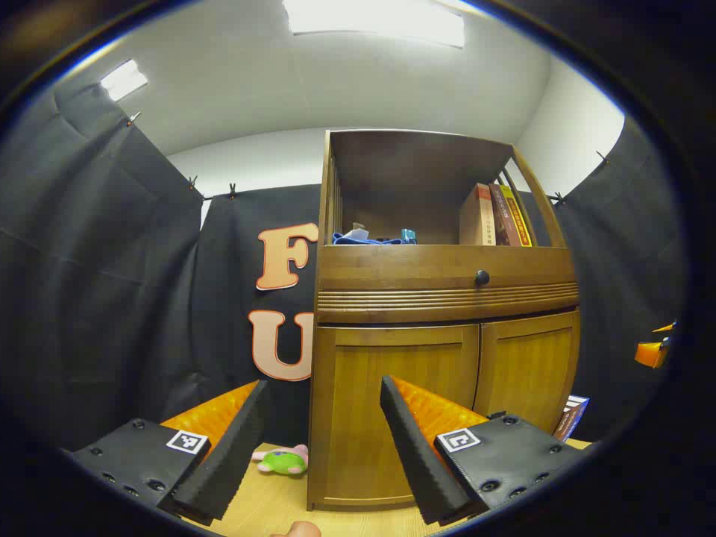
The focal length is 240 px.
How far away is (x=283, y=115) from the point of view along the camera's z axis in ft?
5.863

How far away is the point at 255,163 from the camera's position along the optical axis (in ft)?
5.376

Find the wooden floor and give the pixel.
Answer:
[264,508]

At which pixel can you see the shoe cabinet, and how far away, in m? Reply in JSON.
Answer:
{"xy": [443, 327], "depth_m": 0.372}

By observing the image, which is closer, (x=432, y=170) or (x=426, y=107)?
(x=432, y=170)

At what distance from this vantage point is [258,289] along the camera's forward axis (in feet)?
2.937

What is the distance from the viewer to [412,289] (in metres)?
0.391

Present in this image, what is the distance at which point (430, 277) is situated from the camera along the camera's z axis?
39.7cm

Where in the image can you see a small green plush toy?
(283,462)

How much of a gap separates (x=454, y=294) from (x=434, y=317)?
0.186 ft

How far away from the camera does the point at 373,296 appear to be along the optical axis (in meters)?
0.390

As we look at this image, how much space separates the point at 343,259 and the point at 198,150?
267.9 centimetres

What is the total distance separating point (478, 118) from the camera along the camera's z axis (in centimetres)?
169.8

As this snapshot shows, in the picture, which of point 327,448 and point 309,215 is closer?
point 327,448

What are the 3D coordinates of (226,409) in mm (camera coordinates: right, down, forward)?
(-65, 84, 89)

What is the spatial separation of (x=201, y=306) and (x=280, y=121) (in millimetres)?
2123

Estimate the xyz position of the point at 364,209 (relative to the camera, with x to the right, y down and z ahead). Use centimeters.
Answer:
(2.8, -25.2, 87.2)

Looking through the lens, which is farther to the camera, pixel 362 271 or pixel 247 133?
pixel 247 133

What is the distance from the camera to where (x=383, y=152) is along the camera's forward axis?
684mm

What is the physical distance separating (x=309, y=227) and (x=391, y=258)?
2.159 ft
